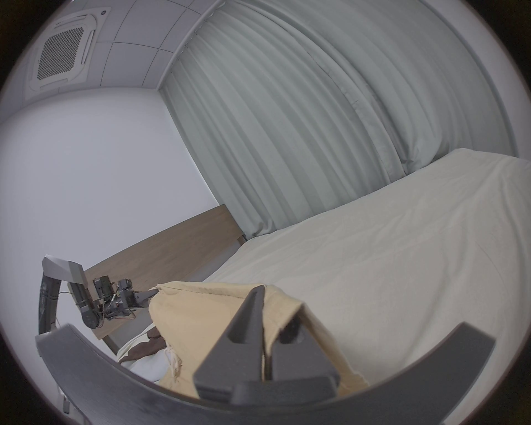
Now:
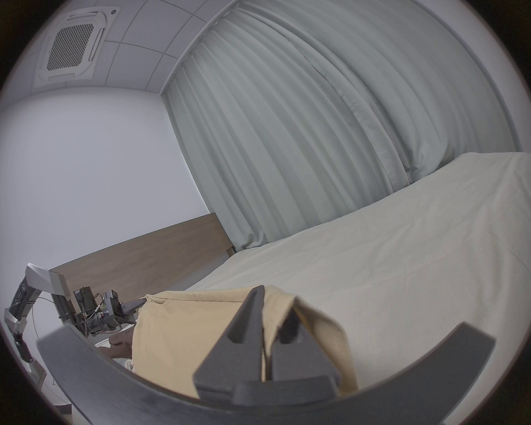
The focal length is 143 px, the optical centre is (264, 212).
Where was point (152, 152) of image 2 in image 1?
[157, 150]
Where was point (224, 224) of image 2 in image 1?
[234, 214]
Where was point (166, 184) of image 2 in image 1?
[175, 180]
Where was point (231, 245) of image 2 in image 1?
[242, 234]
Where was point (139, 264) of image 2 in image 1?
[160, 259]
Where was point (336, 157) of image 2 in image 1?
[339, 151]
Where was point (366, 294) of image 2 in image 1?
[367, 267]
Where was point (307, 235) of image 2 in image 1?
[314, 221]
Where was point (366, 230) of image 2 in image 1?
[366, 218]
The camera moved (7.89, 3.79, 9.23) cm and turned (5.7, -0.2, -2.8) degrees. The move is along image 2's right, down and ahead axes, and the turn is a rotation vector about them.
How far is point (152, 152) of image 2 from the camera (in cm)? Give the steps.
Match in image 1: (157, 150)
Lens distortion: too large to triangulate
Estimated depth ≈ 118.6 cm
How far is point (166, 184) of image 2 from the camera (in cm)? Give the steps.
Match in image 1: (175, 180)
Lens distortion: too large to triangulate
Estimated depth ≈ 121.4 cm
